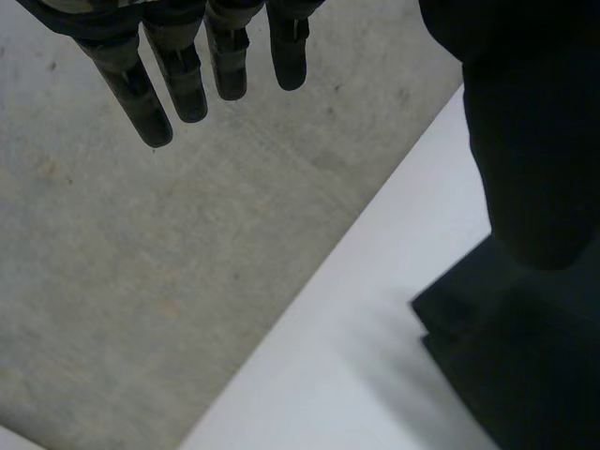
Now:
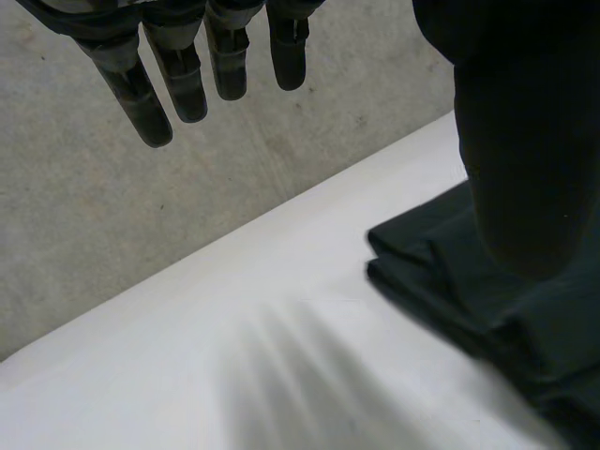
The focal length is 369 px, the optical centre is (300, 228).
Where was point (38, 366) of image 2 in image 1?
out of view
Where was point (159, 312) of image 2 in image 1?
[284, 400]
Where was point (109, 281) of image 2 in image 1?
[216, 371]
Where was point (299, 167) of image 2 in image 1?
[357, 174]
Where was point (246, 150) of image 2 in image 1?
[296, 181]
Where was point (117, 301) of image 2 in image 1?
[233, 390]
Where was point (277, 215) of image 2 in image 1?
[358, 235]
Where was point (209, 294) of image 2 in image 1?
[331, 364]
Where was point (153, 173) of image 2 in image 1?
[215, 246]
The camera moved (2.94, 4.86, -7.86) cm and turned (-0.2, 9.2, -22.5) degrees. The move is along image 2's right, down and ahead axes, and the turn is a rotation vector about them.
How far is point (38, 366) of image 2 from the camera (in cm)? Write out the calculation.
In image 1: out of view, so can't triangulate
Depth ≈ 49.0 cm
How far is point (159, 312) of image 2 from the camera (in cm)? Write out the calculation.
In image 1: (284, 400)
Lens distortion: small
Corrected for the turn = (284, 400) rotated by (0.2, -9.2, 22.5) degrees = (158, 373)
Shift in y = 373 − 312 = 61 px
Pixels from centre = 373 − 228 = 145 px
Depth = (focal length × move down − pixels from centre × move ahead) ÷ shift = (369 × 4.86 − 145 × (-7.86)) ÷ 61 = (1793.34 − (-1139.7)) ÷ 61 = 2933.04 ÷ 61 = 48.1 cm
